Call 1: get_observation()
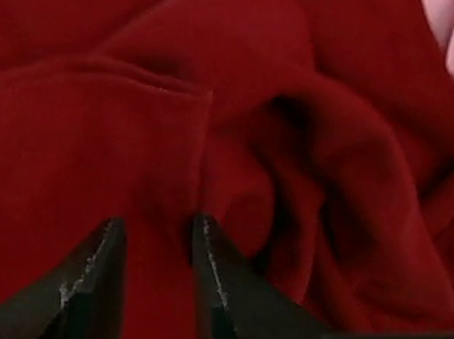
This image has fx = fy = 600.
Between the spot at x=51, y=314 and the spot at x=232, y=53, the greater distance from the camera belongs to the spot at x=232, y=53.
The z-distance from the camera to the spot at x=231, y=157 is 18 centimetres.
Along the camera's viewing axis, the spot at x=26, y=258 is 20 centimetres out.
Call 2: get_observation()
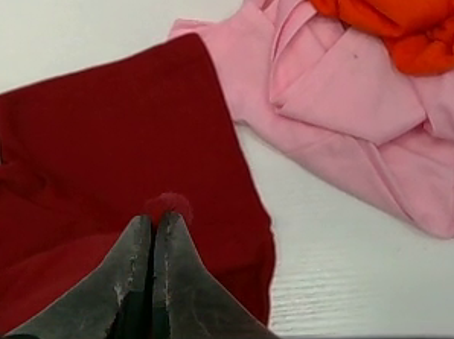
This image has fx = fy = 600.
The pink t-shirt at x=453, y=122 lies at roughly 46 centimetres from the camera.
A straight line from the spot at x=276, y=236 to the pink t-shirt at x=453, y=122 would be 16 centimetres long.
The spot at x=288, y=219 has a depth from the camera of 46 centimetres.
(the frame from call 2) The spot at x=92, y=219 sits 44 centimetres from the camera.
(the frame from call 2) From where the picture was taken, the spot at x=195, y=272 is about 10 centimetres away.
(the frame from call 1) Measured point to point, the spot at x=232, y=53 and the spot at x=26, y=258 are 10 centimetres apart.
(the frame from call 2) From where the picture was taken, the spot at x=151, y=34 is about 50 centimetres away.
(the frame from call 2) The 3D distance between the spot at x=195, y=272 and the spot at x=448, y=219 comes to 40 centimetres.
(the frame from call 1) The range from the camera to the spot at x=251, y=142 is 19 centimetres.
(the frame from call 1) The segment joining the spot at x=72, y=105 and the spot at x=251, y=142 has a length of 6 centimetres.
